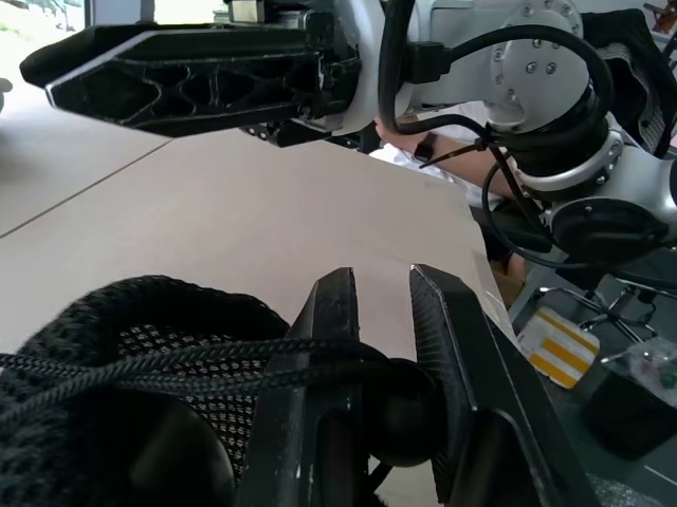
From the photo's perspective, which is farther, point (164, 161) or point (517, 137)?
point (164, 161)

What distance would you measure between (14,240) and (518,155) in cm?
33.1

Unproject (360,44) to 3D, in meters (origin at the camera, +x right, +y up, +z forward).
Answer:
(0.007, 0.068, 0.134)

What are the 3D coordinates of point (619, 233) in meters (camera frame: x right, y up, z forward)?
(0.180, 0.014, 0.265)

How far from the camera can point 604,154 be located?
0.807 feet

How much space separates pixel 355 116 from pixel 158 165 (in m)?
0.33

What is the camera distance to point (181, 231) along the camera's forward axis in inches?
12.74

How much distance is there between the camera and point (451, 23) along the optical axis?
176mm

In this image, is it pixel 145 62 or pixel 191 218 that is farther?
pixel 191 218

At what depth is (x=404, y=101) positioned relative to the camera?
16.4cm

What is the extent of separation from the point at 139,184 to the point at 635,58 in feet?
3.29

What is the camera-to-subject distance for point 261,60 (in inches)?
4.27

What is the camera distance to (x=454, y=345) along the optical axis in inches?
2.64

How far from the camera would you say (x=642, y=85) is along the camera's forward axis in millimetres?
875

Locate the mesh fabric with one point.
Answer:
(127,338)

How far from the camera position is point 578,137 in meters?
0.23

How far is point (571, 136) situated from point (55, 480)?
0.27 metres

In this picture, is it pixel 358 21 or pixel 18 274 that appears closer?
pixel 358 21
